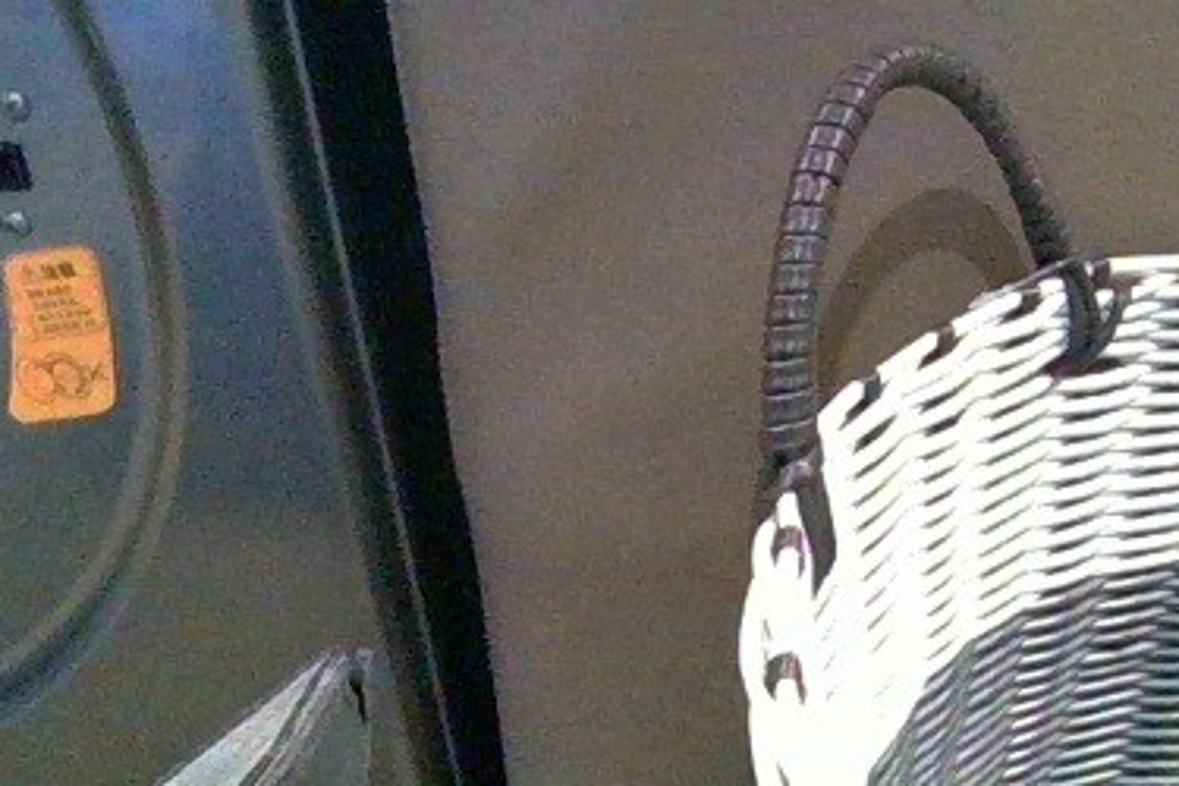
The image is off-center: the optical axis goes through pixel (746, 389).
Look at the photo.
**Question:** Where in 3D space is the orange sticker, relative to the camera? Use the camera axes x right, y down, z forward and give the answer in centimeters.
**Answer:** (-22.7, -1.3, 41.5)

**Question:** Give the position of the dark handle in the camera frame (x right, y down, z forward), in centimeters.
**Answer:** (1.0, 0.0, 28.2)

